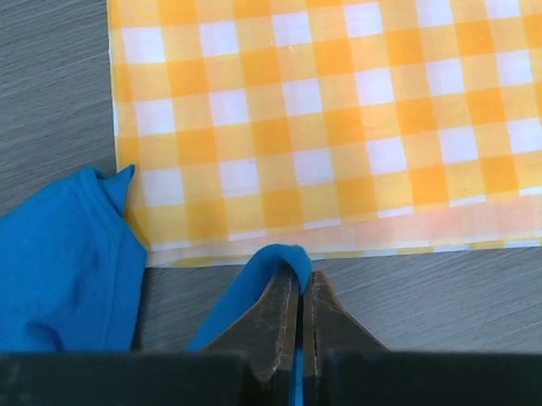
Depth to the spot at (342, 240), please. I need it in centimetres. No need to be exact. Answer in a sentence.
The photo places the spot at (342, 240) at a depth of 31 cm.
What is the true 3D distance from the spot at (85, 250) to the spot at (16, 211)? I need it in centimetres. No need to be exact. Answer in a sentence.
As the crow flies, the spot at (85, 250) to the spot at (16, 211) is 5 cm.
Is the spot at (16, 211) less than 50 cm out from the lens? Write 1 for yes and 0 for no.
1
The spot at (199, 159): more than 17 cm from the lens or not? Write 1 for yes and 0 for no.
1
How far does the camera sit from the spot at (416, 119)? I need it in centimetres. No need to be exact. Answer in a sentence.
In this image, the depth of the spot at (416, 119) is roughly 32 cm.
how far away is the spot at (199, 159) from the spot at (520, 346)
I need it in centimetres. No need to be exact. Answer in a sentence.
Measured point to point, the spot at (520, 346) and the spot at (199, 159) are 26 cm apart.
